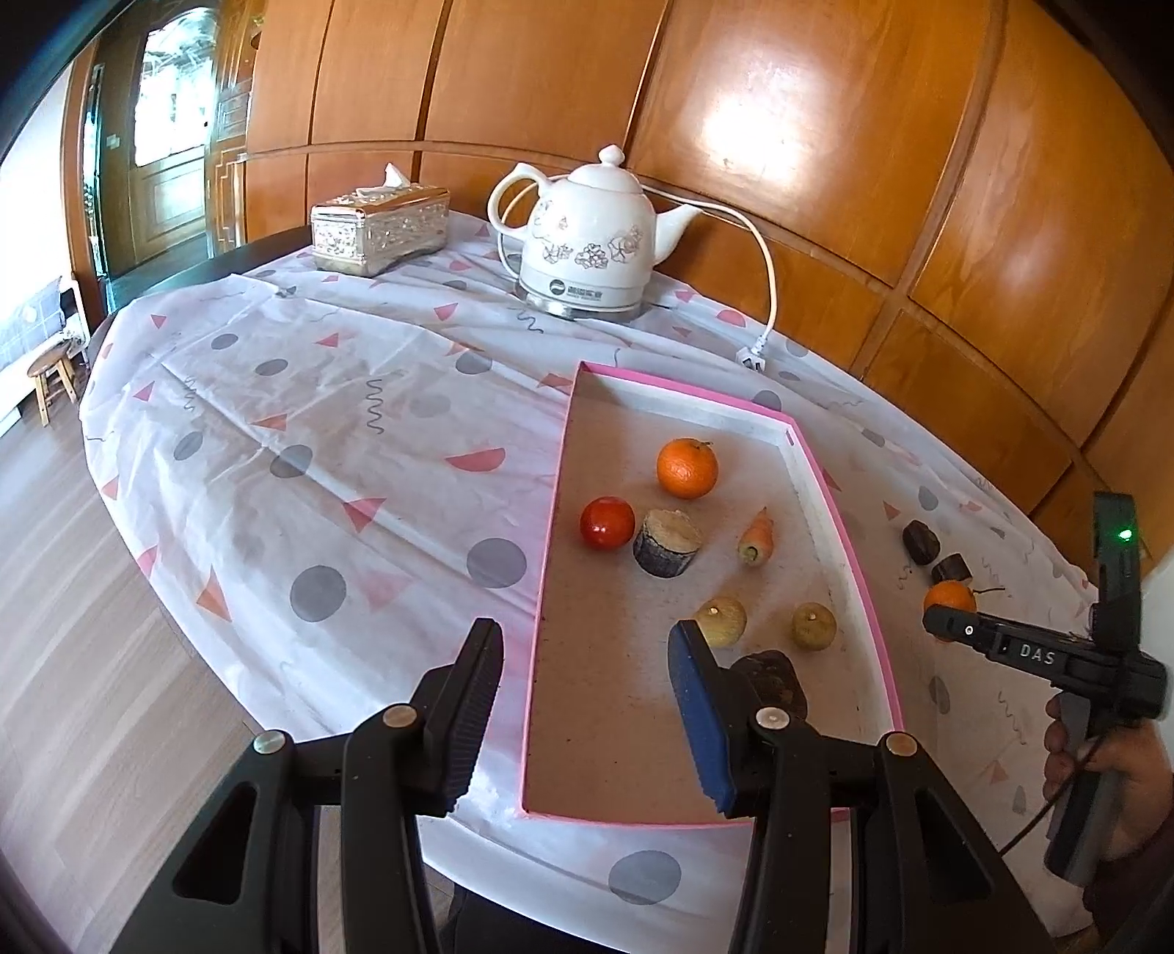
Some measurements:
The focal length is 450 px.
### Jaw opening for the red fruit at column 609, row 521 (centimeters)? Tell me briefly.
2.9cm or so.

### Report the depth value at the red fruit at column 609, row 521. Measure in centimeters. Tell me briefly.
The camera is 23.3cm from the red fruit at column 609, row 521.

### Which lies at a shorter distance from the camera: the white teapot or the pink-edged white box? Tell me briefly.
the pink-edged white box

